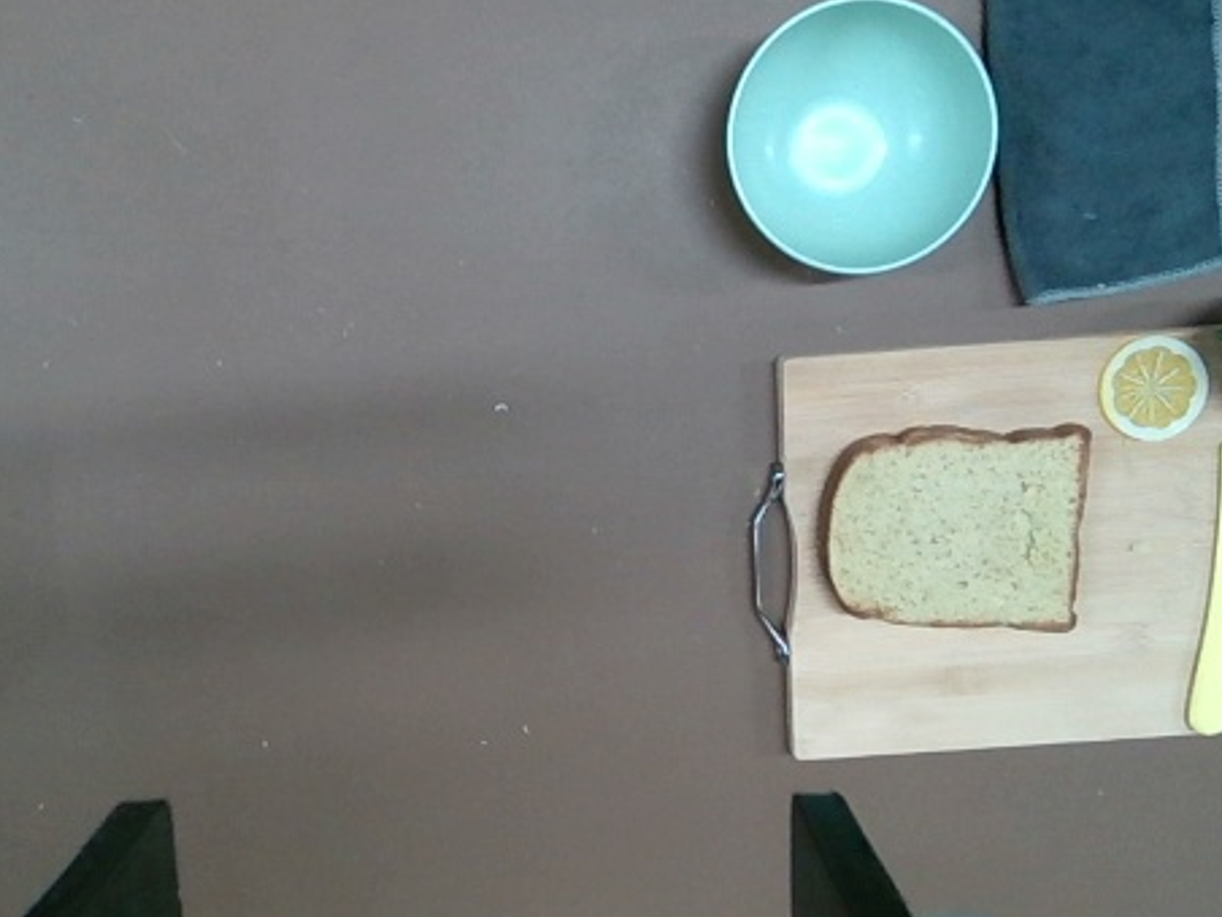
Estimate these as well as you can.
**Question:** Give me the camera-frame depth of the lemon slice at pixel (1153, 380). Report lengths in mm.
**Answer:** 572 mm

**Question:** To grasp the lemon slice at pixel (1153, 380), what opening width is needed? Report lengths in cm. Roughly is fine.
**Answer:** 6 cm

